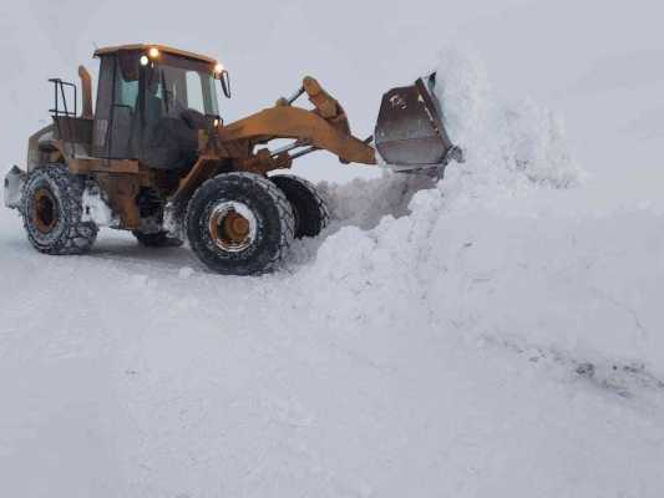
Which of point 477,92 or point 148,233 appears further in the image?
point 148,233

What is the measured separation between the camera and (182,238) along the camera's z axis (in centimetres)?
597

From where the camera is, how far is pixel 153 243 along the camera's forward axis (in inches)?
303

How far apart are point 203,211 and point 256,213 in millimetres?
565

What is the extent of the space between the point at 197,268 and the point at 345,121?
6.64 ft

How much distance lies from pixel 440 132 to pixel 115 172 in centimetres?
341

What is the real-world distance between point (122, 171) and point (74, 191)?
609mm

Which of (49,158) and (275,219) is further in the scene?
(49,158)

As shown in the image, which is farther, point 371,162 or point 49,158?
point 49,158

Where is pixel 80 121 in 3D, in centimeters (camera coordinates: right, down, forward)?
(-279, -142, 682)

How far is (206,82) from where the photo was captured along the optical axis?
6.61 m

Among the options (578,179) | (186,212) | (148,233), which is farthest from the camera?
(148,233)

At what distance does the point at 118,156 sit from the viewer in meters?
6.30

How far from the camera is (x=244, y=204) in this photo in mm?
5419

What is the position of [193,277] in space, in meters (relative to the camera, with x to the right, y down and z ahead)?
(-1.23, 0.25, 5.48)

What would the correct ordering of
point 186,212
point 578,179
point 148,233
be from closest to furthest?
point 578,179 < point 186,212 < point 148,233

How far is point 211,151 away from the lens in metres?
5.98

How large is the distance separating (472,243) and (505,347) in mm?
777

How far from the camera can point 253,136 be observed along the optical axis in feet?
19.6

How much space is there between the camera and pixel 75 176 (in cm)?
662

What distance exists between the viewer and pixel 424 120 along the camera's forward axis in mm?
4975

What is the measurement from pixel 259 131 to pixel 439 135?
6.01 feet

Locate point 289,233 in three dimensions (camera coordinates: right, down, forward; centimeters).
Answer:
(-37, -13, 536)
